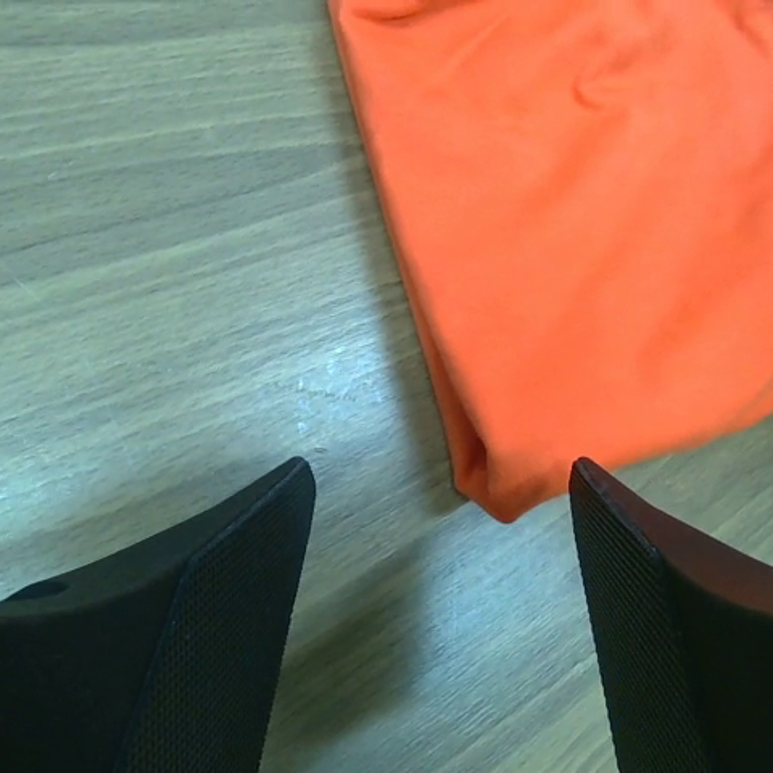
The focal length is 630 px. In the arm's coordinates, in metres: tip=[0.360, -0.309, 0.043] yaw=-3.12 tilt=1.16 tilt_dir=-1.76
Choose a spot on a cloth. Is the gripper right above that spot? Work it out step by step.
Cloth: pixel (644, 258)
Where the gripper would land: (400, 483)
Gap right in the image ≈ 0.080 m
Gap up in the image ≈ 0.077 m
Image right, in the arm's axes = (cos(yaw), sin(yaw)) = (cos(-3.12), sin(-3.12)) = (-1.000, -0.022)
Image up, in the arm's axes = (-sin(yaw), cos(yaw)) = (0.022, -1.000)
Move = gap right · image right + gap up · image up = 0.080 · (-1.000, -0.022) + 0.077 · (0.022, -1.000) = (-0.078, -0.079) m
New position = tip + move = (0.360, -0.309) + (-0.078, -0.079) = (0.282, -0.388) m
Distance to move = √((-0.078)² + (-0.079)²) = 0.111 m
Lined up (within 0.02 m)? 0.111 ≥ 0.02, so no
